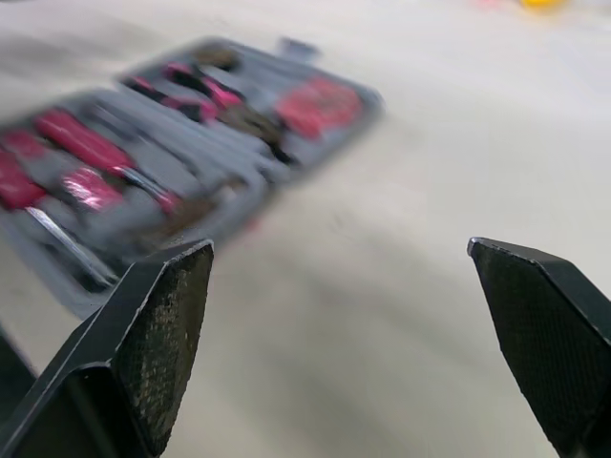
greater camera distance (point (178, 93), point (284, 262))	Point (178, 93)
depth of point (320, 234)	0.223m
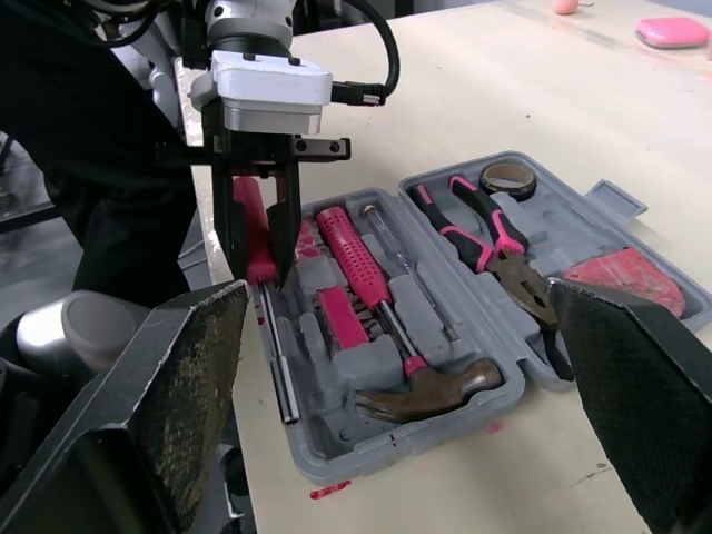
greater camera distance (point (615, 204), point (261, 388))	Point (615, 204)
depth of point (471, 267)	0.286m
